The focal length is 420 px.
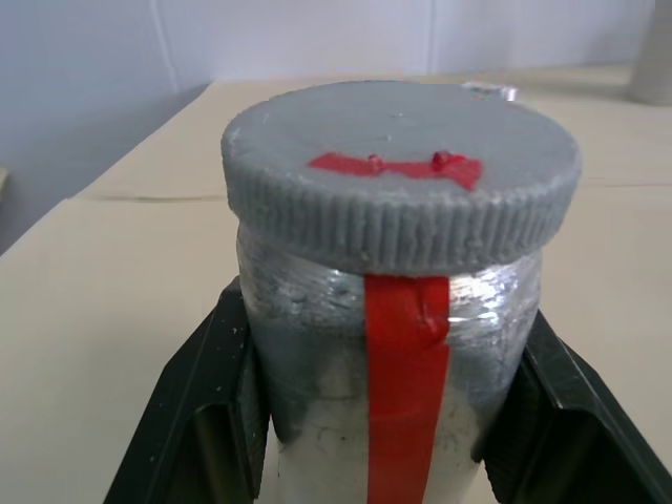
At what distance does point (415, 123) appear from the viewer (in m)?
0.065

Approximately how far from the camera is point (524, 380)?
0.202 feet

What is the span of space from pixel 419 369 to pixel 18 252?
270 mm

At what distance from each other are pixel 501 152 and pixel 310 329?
0.119 ft

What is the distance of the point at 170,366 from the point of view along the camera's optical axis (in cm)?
6.2

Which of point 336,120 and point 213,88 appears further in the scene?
point 213,88

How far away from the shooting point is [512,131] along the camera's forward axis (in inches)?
2.49

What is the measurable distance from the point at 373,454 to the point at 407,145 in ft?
0.152

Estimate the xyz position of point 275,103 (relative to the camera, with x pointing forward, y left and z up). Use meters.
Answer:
(0.070, 0.010, 0.025)

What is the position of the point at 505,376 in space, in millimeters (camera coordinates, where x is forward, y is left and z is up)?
(61, -25, -18)

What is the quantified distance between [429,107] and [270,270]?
39mm

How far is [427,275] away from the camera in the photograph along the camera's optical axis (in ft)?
0.175

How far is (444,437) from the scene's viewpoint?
2.43 inches

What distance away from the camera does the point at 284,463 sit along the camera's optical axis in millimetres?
77

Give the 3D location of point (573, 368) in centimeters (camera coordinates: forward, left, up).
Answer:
(6.2, -3.6, -1.7)

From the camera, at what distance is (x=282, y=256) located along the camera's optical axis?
2.19 inches

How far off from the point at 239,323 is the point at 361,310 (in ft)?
0.077

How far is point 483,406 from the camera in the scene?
0.061 metres

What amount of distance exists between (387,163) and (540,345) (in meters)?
0.037

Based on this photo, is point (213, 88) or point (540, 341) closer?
point (540, 341)
